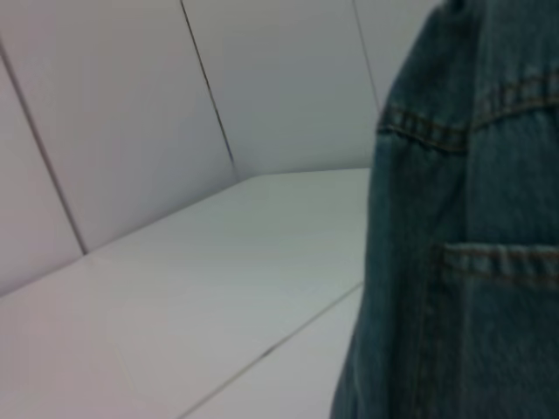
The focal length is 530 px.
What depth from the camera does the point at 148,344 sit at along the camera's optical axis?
19.42 inches

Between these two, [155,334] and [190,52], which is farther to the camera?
[190,52]

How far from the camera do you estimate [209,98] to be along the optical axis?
1044 mm

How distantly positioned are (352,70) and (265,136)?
0.804 feet

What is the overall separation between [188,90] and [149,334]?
2.004ft

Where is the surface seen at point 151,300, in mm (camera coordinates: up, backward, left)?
(-100, -601, 138)

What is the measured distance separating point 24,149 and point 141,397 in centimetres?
55.9

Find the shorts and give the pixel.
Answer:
[472, 263]

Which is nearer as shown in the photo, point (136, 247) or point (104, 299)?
point (104, 299)

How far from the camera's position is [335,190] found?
807mm

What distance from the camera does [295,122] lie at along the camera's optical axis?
3.165ft

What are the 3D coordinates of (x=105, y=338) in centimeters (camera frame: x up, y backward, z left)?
(-12.7, -53.8, 16.9)

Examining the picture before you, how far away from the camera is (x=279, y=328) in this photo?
1.461 ft

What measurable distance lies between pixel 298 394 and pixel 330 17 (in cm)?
64.0

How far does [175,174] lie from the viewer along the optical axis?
100.5 cm

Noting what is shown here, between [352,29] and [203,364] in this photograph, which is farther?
[352,29]

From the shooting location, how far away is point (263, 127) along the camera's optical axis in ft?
3.345

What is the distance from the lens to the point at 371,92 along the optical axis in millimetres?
836
